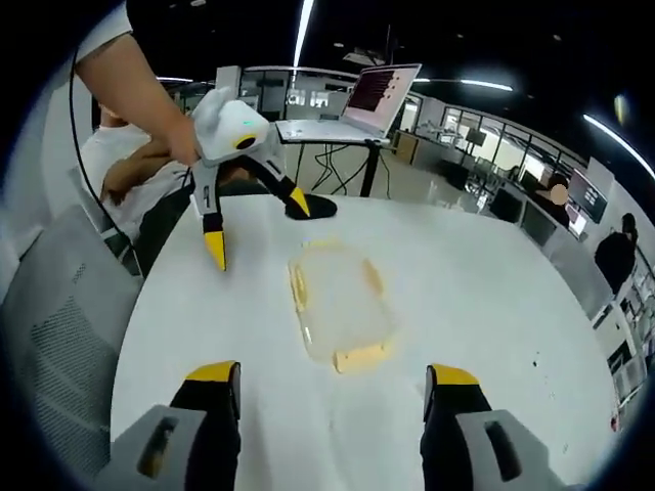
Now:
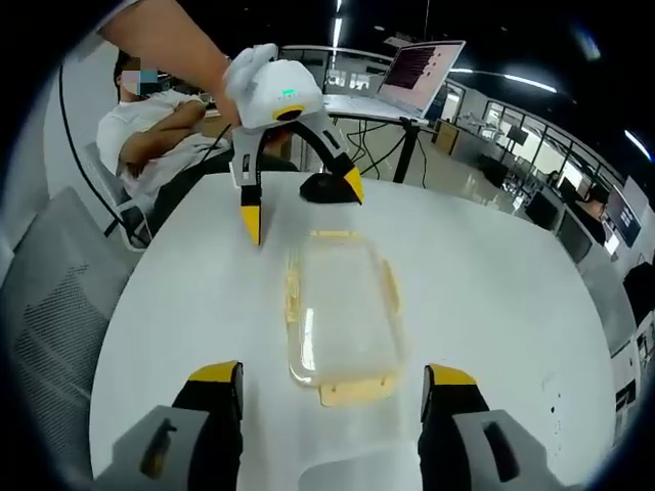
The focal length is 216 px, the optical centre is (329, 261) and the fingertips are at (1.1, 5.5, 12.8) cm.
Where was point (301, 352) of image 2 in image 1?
[312, 332]
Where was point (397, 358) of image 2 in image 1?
[390, 328]
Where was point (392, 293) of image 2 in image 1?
[377, 282]
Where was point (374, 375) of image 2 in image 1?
[375, 343]
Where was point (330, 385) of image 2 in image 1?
[343, 353]
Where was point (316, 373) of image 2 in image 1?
[328, 347]
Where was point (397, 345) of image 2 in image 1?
[388, 318]
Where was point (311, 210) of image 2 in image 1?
[299, 226]
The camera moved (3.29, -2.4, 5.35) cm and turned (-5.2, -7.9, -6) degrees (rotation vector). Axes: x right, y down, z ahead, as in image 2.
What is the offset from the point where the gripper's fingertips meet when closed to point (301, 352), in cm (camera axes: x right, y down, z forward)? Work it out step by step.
Match in image 1: (312, 332)
Lens distortion: small
With the camera's turn undone = (312, 332) rotated by (5.2, 7.9, 6) degrees = (336, 310)
Disparity in y = 310 − 352 = -42 px
Pixels from centre = 310 − 261 = 49 px
Depth = (focal length × move down − pixels from centre × move ahead) ÷ disparity = (216 × (-2.4) − 49 × 5.35) ÷ (-42) = (-518.4 − 262.15) ÷ (-42) = -780.55 ÷ (-42) = 18.6 cm
Right of the camera ≈ -2.6 cm
Down from the camera ≈ 8.4 cm
Offset = (right, down, depth) − fingertips = (-2.6, 8.4, 18.6) − (1.1, 5.5, 12.8) = (-3.7, 2.9, 5.8) cm
Between the fingers? no
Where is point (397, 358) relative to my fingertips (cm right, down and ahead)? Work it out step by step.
Match in image 1: (390, 328)
Lens distortion: too large to triangulate
Depth by eye ≈ 18.3 cm
Right of the camera ≈ 6.5 cm
Down from the camera ≈ 9.2 cm
Offset = (right, down, depth) − fingertips = (6.5, 9.2, 18.3) − (1.1, 5.5, 12.8) = (5.4, 3.7, 5.5) cm
Between the fingers? no
